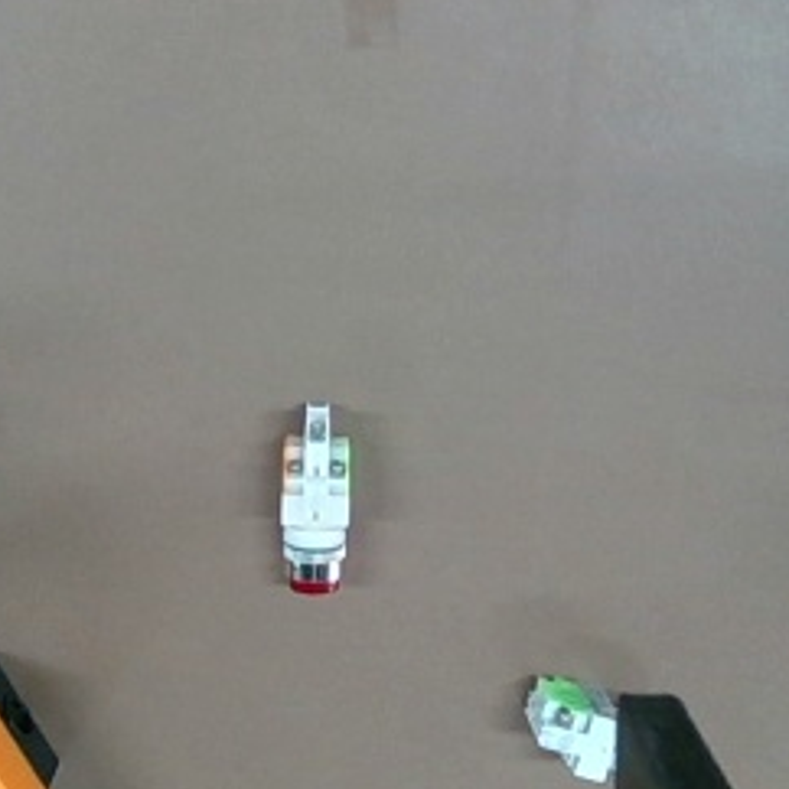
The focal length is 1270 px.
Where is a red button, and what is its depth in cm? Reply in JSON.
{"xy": [314, 506], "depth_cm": 55.1}
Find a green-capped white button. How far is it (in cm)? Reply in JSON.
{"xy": [572, 722], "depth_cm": 56.3}
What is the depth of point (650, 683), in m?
0.600
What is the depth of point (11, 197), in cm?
57.6
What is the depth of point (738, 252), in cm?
58.4
